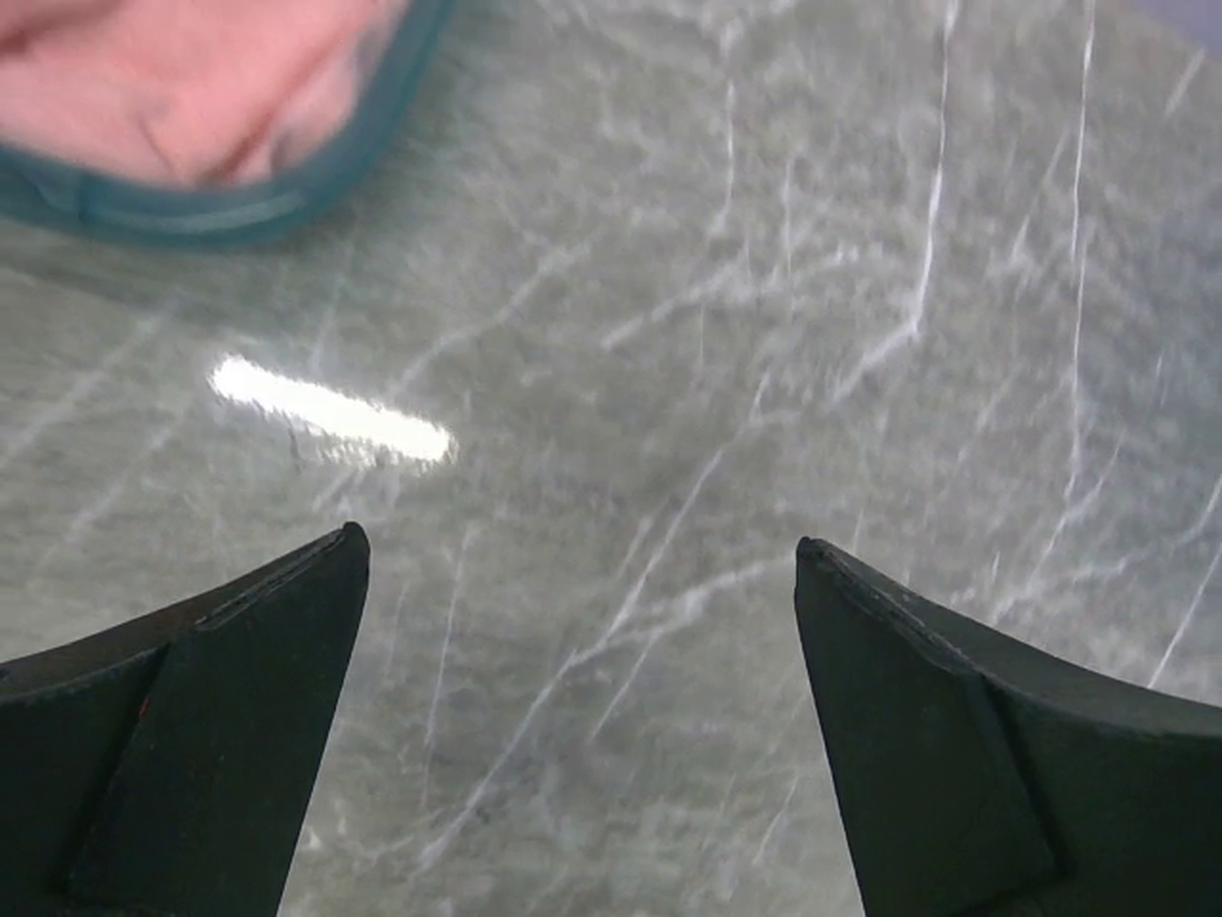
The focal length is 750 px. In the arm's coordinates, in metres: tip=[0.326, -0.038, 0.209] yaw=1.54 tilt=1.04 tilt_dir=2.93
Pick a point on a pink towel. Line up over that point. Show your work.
Pink towel: at (188, 94)
Where the gripper would land: (469, 554)
Error right in the picture ~ -0.111 m
Error up in the picture ~ 0.155 m
Picture right, in the arm's axes = (cos(yaw), sin(yaw)) = (cos(1.54), sin(1.54)) = (0.031, 1.000)
Picture up, in the arm's axes = (-sin(yaw), cos(yaw)) = (-1.000, 0.031)
Move = error right * picture right + error up * picture up = -0.111 * (0.031, 1.000) + 0.155 * (-1.000, 0.031) = (-0.158, -0.106) m
New position = tip + move = (0.326, -0.038) + (-0.158, -0.106) = (0.168, -0.144) m
Distance to move = sqrt((-0.158)**2 + (-0.106)**2) = 0.190 m
Lined up before the move (within 0.02 m)? 0.190 >= 0.02, so no
